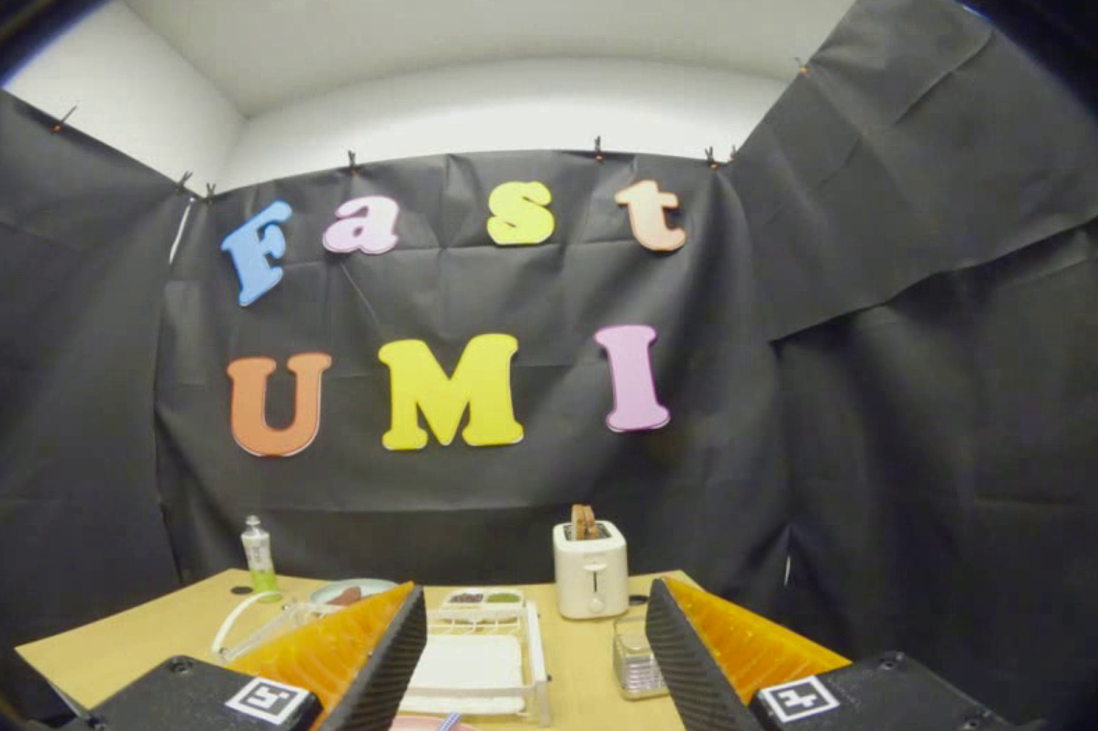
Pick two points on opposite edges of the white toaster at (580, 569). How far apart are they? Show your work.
Actual size ≈ 12.4 cm
Endpoints: (555, 571), (628, 567)
Size in pixels = sqrt((628 - 555)^2 + (571 - 567)^2) = 73 px
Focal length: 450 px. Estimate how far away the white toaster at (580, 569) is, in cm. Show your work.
Distance = focal length * actual size / size in pixels = 450 * 12.4 / 73 = 76.4 cm
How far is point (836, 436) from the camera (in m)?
0.901
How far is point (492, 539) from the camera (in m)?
1.050
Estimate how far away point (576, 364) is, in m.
1.133
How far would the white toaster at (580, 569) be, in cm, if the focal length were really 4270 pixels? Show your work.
Distance = focal length * actual size / size in pixels = 4270 * 12.4 / 73 = 725.3 cm
